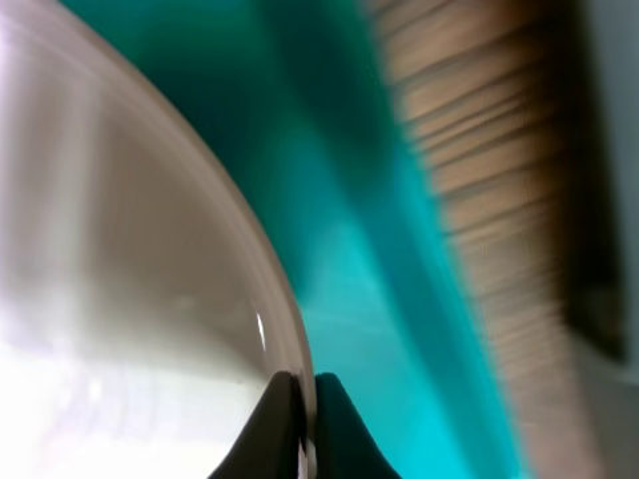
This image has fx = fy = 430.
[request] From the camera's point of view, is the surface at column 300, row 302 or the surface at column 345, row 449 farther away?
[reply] the surface at column 300, row 302
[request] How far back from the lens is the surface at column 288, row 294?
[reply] around 113 millimetres
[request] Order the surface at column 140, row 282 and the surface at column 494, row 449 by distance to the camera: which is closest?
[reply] the surface at column 140, row 282
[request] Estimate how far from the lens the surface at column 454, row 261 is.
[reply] around 116 millimetres
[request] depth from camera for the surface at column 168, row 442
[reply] around 127 millimetres
